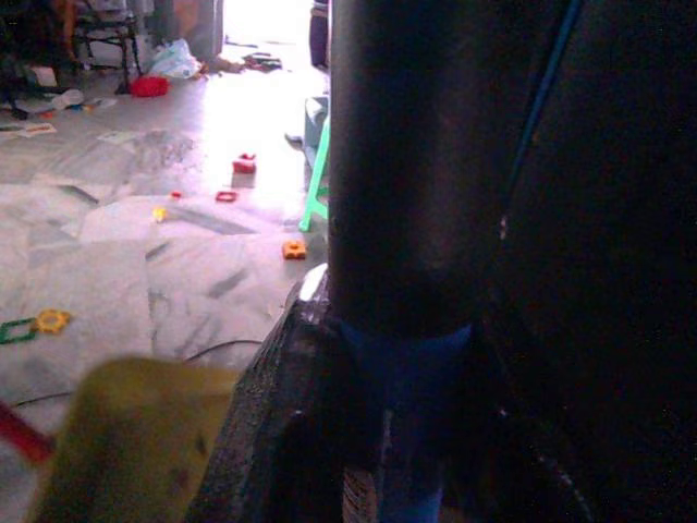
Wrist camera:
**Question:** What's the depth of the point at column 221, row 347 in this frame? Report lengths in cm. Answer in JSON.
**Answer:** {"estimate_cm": 108.0}

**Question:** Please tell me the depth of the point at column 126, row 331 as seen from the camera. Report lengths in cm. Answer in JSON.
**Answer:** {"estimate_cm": 108.7}

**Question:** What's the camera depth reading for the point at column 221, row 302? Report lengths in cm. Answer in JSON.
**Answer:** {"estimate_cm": 120.8}

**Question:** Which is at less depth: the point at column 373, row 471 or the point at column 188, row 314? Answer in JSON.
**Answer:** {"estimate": "point at column 373, row 471"}

